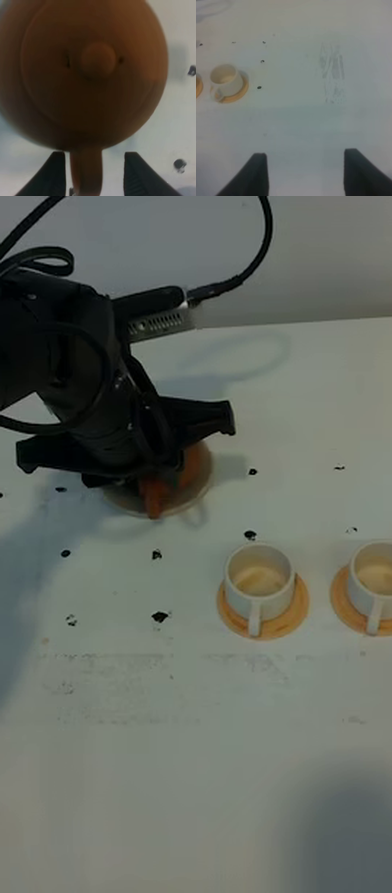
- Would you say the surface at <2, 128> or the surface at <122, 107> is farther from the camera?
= surface at <2, 128>
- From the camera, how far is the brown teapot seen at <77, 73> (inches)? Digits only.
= 4.2
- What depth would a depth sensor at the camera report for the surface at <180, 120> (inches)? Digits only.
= 7.2
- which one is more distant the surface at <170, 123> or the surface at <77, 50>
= surface at <170, 123>
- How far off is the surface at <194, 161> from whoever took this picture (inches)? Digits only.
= 7.5
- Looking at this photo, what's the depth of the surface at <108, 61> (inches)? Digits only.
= 4.2
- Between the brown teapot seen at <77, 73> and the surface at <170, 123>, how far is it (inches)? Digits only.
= 4.0
